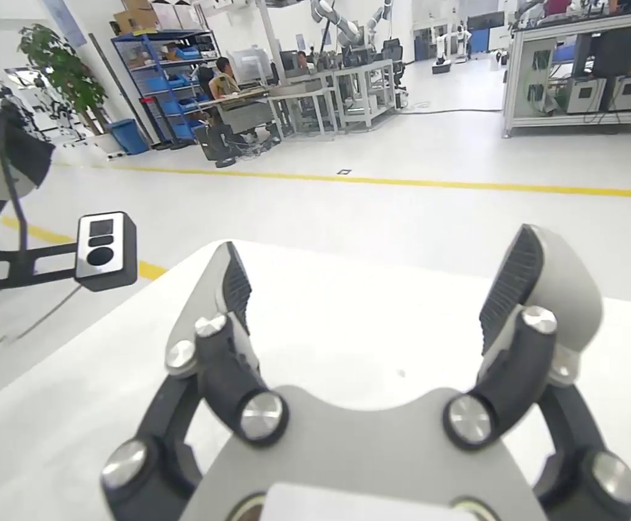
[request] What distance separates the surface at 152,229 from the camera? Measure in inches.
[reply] 99.2 inches, roughly.
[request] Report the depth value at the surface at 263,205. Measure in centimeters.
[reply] The depth is 242.2 centimeters.
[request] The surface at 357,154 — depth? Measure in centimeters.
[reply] 288.8 centimeters from the camera.
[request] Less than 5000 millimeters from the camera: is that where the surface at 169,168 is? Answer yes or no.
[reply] Yes
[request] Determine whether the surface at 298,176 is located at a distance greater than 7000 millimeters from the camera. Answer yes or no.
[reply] No
